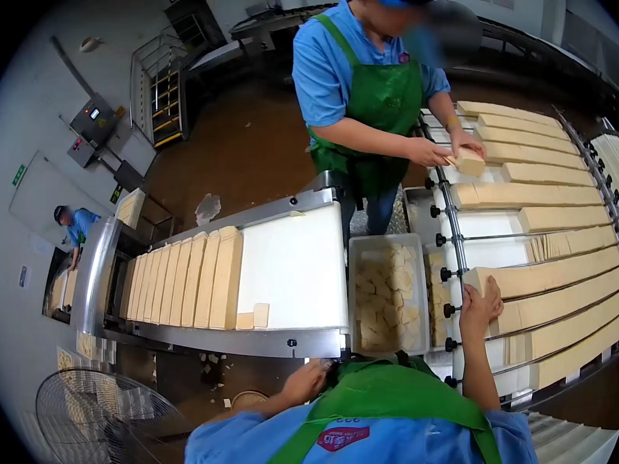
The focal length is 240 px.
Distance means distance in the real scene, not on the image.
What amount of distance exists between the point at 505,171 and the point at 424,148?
0.37 m

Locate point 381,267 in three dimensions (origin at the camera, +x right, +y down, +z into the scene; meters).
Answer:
(0.404, 0.200, 1.279)

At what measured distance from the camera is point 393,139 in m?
0.58

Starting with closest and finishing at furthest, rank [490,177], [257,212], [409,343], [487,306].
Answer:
1. [487,306]
2. [490,177]
3. [257,212]
4. [409,343]

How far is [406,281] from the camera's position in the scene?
4.116ft

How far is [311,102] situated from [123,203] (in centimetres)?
242.6

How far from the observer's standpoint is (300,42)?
1.470 ft

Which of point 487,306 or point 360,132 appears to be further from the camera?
point 360,132

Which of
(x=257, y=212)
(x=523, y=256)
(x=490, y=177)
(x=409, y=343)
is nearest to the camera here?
(x=523, y=256)

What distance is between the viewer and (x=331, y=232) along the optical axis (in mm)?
757

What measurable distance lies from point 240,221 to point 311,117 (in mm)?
513

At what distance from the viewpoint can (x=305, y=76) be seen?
51.2 centimetres

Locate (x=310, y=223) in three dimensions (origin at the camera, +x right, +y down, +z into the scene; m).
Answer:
(0.004, -0.029, 0.792)

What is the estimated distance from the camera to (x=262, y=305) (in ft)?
2.37

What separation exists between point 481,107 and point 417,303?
3.459ft

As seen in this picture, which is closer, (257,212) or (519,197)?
(519,197)

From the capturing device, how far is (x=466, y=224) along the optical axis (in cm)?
56.6

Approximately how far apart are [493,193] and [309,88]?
0.61 metres

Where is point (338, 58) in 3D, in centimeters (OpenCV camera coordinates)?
(6.4, -43.4, 47.4)

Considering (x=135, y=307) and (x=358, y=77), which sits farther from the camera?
(x=135, y=307)

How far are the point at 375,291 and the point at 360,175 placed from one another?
686 millimetres

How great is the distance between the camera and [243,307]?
0.75m

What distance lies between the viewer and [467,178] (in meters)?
0.63
